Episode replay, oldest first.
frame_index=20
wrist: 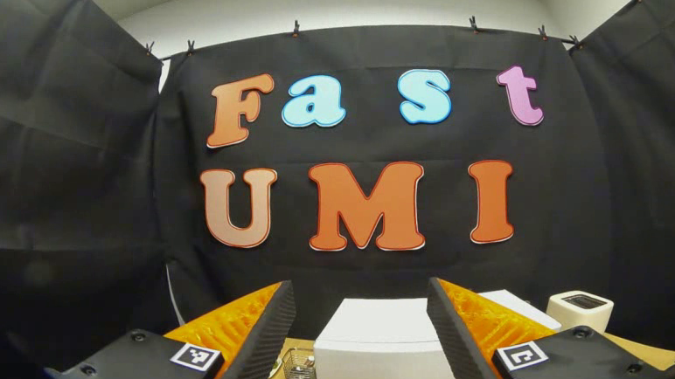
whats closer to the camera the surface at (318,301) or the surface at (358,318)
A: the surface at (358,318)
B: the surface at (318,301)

A

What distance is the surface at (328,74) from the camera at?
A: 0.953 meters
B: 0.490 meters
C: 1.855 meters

A

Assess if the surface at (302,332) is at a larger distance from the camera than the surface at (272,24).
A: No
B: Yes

A

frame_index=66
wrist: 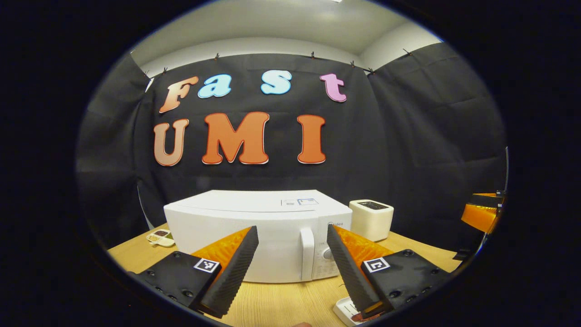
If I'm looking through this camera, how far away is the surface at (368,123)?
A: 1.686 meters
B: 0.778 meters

B

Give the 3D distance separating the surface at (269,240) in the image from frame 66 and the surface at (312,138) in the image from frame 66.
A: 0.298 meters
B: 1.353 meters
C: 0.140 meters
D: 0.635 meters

D

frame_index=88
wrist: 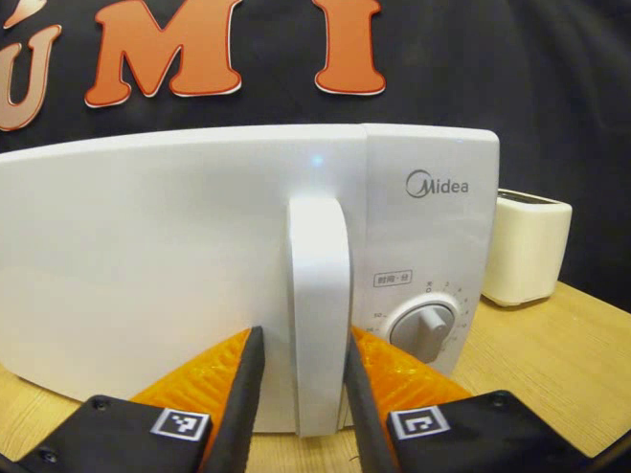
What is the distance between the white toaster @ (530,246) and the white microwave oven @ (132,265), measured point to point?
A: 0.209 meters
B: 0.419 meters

B

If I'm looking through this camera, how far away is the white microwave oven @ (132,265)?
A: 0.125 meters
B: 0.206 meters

A

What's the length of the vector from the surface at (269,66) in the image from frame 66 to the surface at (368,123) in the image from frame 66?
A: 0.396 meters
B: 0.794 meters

B

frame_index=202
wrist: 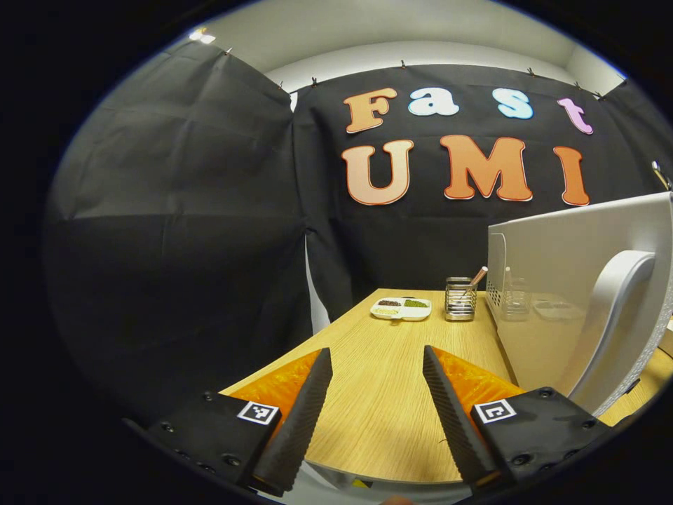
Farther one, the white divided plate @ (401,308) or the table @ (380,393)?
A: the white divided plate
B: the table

A

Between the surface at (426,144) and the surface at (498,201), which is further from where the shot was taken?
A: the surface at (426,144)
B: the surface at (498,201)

A

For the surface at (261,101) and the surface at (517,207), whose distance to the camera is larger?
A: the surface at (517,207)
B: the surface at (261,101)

B

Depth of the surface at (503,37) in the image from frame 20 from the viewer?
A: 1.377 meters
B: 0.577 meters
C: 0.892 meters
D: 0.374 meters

C

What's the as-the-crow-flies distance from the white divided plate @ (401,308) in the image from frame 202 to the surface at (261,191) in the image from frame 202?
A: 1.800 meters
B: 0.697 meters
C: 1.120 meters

B

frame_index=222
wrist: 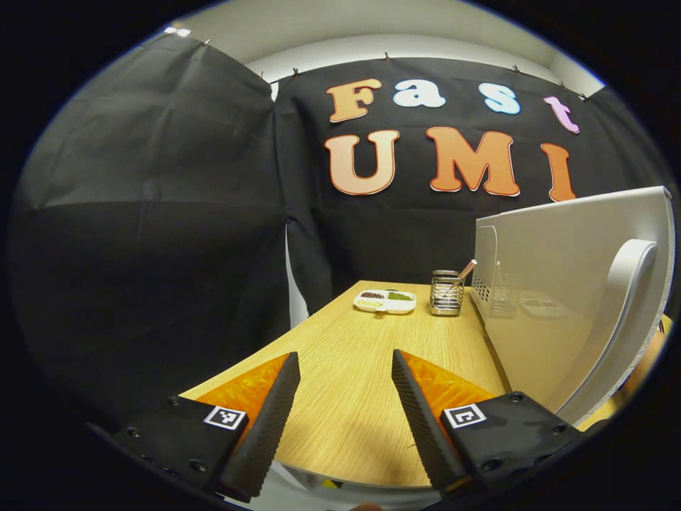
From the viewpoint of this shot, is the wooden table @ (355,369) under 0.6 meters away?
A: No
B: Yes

B

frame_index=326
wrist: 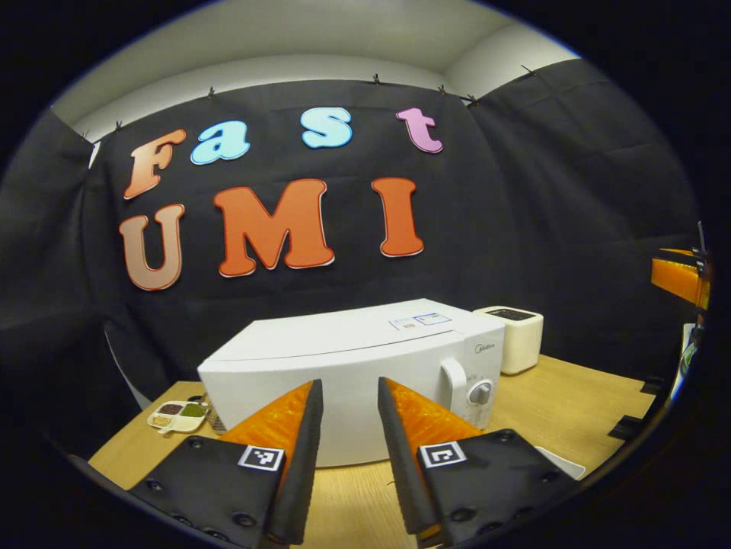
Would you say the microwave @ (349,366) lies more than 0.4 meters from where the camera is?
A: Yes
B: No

B

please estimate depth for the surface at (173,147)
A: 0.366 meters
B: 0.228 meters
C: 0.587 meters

C

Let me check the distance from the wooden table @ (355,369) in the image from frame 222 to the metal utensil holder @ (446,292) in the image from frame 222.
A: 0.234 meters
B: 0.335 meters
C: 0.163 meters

B

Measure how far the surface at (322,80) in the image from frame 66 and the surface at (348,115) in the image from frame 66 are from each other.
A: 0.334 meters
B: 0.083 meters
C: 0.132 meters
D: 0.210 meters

A

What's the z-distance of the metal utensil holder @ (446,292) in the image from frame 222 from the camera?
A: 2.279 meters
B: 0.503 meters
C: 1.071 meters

B

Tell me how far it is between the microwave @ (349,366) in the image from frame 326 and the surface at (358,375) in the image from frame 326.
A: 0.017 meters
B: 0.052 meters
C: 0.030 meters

A

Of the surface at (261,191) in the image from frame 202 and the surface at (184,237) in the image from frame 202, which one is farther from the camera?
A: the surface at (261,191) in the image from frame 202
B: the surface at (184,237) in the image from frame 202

A

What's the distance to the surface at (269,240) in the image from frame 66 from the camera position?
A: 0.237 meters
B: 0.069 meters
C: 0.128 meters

A

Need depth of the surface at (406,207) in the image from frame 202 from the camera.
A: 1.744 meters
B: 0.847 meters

B

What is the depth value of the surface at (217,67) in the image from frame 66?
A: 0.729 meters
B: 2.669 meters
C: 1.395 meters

A

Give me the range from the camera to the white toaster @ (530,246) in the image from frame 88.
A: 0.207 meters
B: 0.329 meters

B

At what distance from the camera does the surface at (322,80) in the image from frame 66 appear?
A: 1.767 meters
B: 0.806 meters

B

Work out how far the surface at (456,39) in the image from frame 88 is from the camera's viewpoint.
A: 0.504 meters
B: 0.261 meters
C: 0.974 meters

A

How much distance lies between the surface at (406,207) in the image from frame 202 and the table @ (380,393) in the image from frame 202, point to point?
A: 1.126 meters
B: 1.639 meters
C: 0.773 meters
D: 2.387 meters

C

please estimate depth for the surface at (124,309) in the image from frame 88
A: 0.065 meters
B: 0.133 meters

B

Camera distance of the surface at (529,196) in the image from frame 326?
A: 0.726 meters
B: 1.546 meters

A

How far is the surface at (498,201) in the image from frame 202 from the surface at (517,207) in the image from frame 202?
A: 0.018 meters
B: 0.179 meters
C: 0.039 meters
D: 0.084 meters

D

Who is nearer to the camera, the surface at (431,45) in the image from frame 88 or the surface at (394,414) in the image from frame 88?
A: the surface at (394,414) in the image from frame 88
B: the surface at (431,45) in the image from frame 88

A

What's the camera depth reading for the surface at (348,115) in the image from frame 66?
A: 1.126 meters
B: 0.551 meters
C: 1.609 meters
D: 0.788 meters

D

